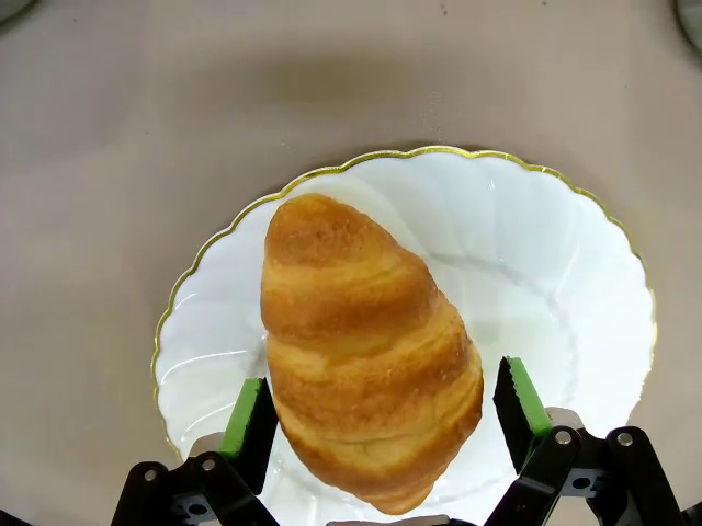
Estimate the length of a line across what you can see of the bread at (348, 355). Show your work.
Real size ≈ 6.0 cm
Endpoints: (273, 393), (451, 304)
Size in pixels = √((451 − 273)² + (393 − 304)²) = 199 px
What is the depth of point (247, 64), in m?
0.114
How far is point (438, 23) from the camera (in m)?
0.110
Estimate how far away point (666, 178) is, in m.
0.130
